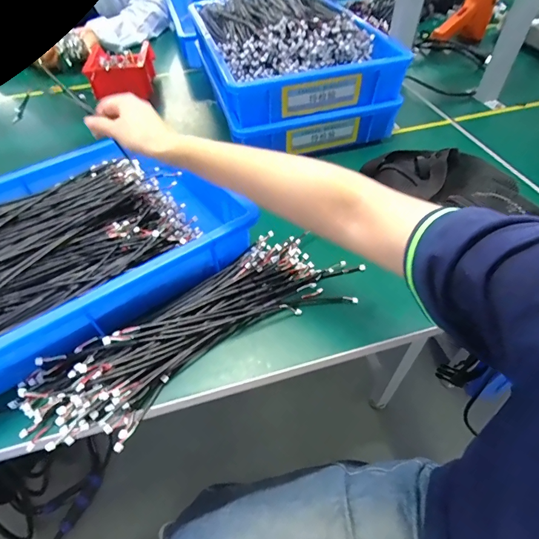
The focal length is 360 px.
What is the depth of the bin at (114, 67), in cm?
78.6
